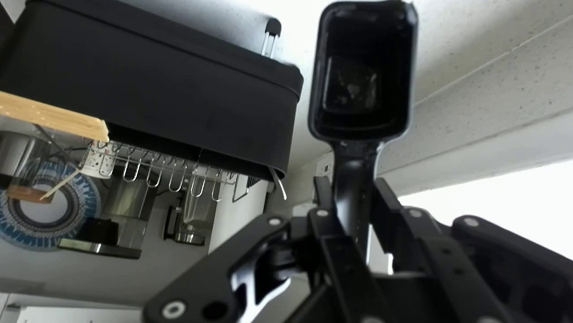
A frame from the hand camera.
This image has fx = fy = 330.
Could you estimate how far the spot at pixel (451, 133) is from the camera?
About 45.2 cm
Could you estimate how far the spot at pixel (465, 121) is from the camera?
About 43.6 cm
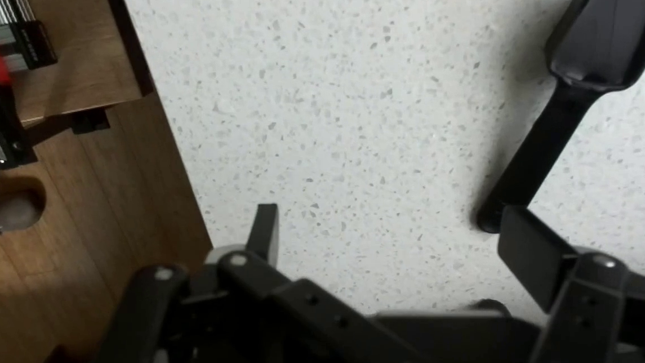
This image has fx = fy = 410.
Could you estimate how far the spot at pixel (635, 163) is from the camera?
About 23.8 cm
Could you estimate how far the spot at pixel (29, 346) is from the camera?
About 158.6 cm
